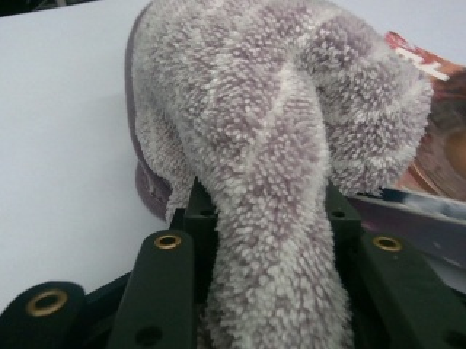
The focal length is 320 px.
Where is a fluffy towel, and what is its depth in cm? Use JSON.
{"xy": [268, 124], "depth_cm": 7.5}
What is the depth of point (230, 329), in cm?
6.6
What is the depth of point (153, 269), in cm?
6.2
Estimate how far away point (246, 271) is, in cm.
6.7
